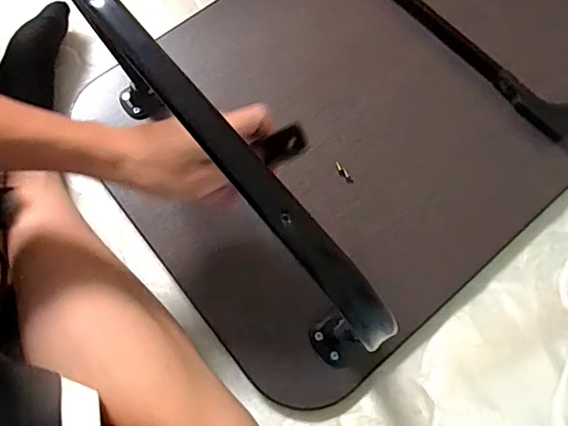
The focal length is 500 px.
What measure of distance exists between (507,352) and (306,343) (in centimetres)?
17.3

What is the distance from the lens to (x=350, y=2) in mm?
558

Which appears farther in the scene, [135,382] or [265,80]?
[265,80]

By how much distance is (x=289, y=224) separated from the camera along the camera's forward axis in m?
0.233

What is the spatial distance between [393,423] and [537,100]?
347 mm

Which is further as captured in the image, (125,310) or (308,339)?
(308,339)

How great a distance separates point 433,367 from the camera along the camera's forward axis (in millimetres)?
462

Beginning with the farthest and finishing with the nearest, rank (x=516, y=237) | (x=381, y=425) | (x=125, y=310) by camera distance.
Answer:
(x=516, y=237), (x=381, y=425), (x=125, y=310)

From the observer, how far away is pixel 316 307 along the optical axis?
0.454 m

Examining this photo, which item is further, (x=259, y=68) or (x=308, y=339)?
(x=259, y=68)

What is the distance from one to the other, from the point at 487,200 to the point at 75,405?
40.4 cm

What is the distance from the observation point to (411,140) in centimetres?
52.1

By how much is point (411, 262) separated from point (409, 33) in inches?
9.93

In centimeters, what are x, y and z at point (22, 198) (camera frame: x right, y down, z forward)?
(-24.1, -1.4, 42.9)

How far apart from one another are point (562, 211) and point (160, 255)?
0.389 metres

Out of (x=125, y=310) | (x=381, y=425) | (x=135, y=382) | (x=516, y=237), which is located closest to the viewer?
(x=135, y=382)

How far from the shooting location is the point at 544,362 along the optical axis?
0.472 meters

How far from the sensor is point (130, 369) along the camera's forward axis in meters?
0.349

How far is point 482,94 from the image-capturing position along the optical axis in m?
0.539

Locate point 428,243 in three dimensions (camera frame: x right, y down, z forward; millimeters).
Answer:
(131, 25, 490)

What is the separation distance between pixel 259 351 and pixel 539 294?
0.260 metres

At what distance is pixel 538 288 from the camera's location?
1.627 ft

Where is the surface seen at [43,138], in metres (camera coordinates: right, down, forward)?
(-0.167, -0.052, 0.322)
